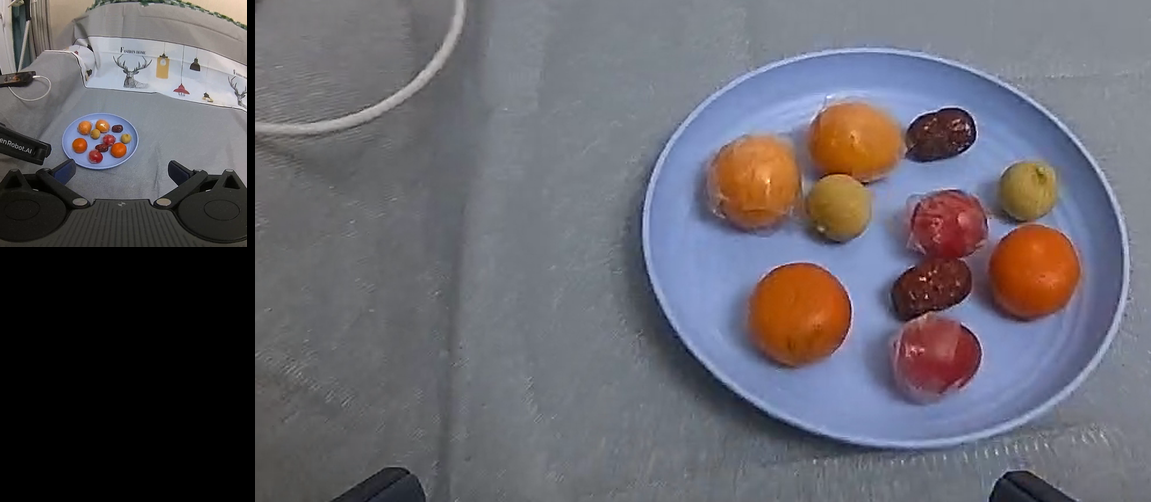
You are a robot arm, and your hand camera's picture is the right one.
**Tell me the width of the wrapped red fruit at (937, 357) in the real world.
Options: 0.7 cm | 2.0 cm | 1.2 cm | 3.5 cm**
3.5 cm

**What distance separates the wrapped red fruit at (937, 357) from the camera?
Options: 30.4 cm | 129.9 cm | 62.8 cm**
30.4 cm

